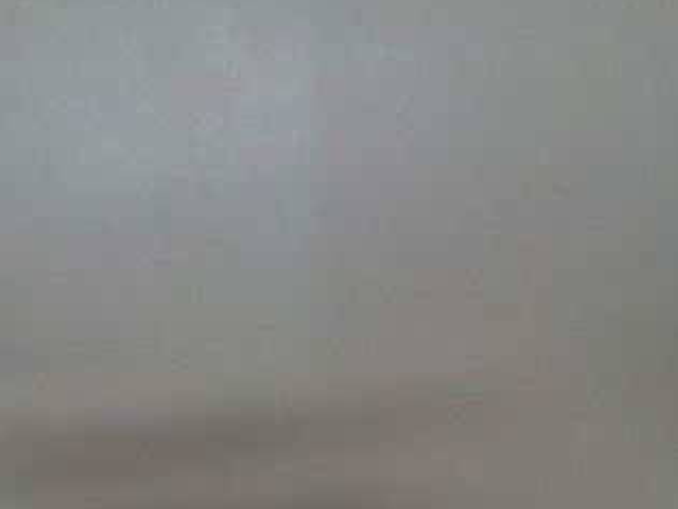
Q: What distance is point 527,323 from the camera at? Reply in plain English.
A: Point 527,323 lies at roughly 579mm from the camera.
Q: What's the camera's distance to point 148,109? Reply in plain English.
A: From where the picture was taken, point 148,109 is about 538mm away.
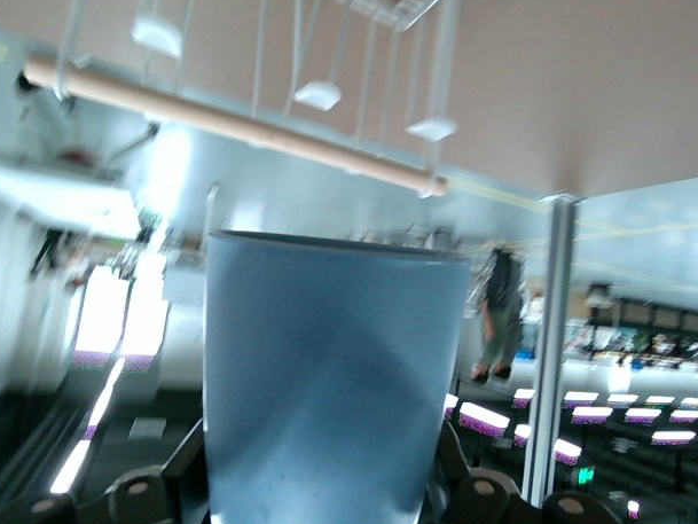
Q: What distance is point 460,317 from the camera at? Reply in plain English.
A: Point 460,317 lies at roughly 115mm from the camera.
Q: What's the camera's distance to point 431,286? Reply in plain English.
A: From where the picture was taken, point 431,286 is about 103mm away.
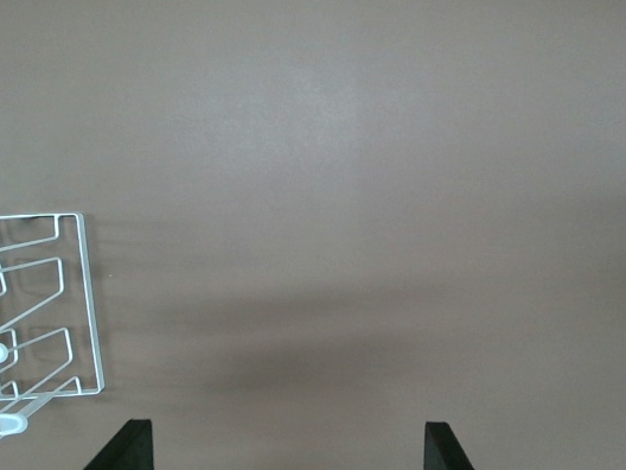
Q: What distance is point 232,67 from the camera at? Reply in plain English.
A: Point 232,67 lies at roughly 534mm from the camera.
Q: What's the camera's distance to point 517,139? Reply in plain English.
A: From where the picture was taken, point 517,139 is about 547mm away.
